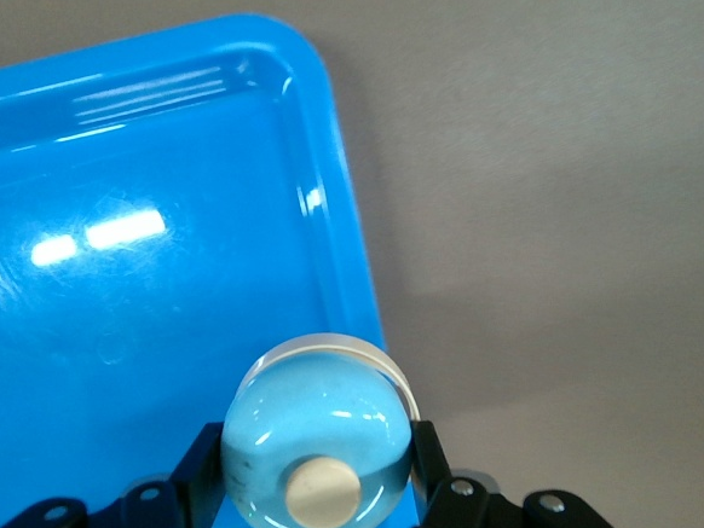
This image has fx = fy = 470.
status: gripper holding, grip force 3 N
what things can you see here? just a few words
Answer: blue tray, glossy light-blue round object with off-white parts, black gripper fingers
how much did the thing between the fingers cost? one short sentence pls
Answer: i can't tell its price from a photo.
In this picture, how far from the camera is point (253, 10)? (Unit: metres) No need to be exact.
Answer: 0.22 metres
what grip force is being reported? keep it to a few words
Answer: 3 N
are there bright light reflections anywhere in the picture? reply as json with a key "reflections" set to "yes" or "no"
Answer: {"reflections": "yes"}
Check: the light-blue bell seen at (317, 458) nearer than 0.06 metres to camera?
Answer: nope
